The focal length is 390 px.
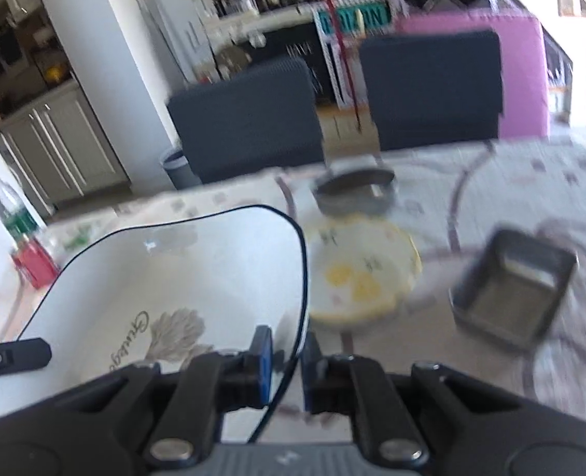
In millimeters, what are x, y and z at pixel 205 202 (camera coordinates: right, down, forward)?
(-154, -63, 670)

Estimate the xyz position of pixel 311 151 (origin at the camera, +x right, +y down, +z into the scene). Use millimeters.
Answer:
(51, -239, 1051)

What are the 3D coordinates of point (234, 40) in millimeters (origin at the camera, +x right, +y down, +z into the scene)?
(-318, -1087, 1911)

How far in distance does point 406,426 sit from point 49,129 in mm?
2858

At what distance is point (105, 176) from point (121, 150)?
30.9 cm

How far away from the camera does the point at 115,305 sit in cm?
19.0

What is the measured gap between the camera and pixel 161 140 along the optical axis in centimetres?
224.1

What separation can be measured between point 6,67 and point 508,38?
3507 mm

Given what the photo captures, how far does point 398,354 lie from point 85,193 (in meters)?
2.822

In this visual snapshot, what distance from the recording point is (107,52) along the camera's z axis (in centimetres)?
185.5

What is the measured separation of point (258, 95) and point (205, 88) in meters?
0.141

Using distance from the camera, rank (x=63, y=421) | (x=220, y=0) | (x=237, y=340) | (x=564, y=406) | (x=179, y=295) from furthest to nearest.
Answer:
(x=220, y=0)
(x=564, y=406)
(x=179, y=295)
(x=237, y=340)
(x=63, y=421)

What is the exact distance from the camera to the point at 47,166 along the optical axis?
2.425 m

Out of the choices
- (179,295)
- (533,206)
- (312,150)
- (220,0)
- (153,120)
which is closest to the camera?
(179,295)

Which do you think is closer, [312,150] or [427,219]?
[427,219]

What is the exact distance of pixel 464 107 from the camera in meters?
0.944

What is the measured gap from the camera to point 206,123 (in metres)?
0.985

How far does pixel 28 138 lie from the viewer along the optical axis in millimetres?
2252

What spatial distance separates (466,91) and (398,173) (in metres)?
0.531

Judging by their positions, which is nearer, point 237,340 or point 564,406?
point 237,340

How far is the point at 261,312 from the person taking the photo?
159mm

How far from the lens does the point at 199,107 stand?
95.7cm
